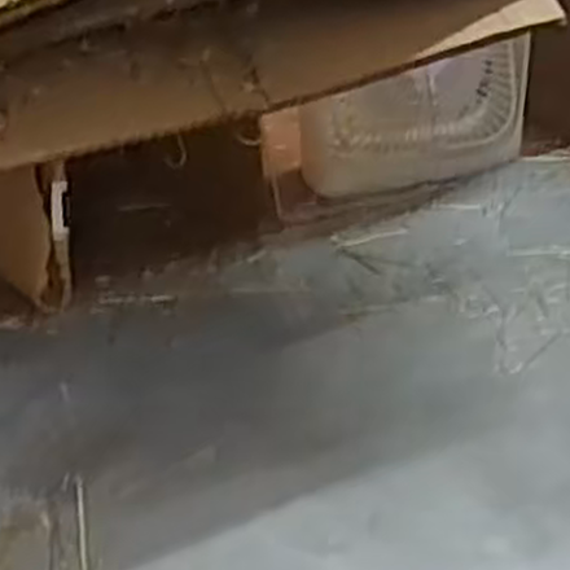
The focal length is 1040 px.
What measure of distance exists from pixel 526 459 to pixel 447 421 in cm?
5.3

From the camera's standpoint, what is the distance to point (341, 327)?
2.284 feet

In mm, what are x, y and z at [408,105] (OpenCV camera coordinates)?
(103, -145, 868)

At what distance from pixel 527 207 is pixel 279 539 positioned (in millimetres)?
400

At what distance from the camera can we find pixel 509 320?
0.703 meters

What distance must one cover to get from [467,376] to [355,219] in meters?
0.210

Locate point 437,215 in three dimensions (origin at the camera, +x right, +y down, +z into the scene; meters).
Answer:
(0.120, -0.054, 0.816)

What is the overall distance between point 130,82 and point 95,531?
0.231m

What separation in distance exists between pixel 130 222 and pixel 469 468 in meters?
0.364

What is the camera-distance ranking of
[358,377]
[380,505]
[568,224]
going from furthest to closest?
[568,224], [358,377], [380,505]

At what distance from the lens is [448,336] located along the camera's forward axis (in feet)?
2.242

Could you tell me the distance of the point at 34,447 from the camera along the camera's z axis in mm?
612

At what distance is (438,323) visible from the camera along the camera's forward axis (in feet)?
2.286

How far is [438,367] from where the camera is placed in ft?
2.147

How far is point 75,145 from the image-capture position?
516 mm

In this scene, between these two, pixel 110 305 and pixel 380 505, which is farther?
pixel 110 305

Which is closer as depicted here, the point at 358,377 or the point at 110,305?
the point at 358,377

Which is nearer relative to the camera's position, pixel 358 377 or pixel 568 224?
pixel 358 377

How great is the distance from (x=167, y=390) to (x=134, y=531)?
0.393 ft

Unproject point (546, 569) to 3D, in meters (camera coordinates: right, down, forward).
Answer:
(0.134, 0.147, 0.513)

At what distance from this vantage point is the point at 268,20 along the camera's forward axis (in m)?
0.581

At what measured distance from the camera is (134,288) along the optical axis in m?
0.747

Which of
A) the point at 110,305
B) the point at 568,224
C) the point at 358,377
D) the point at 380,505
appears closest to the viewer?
the point at 380,505
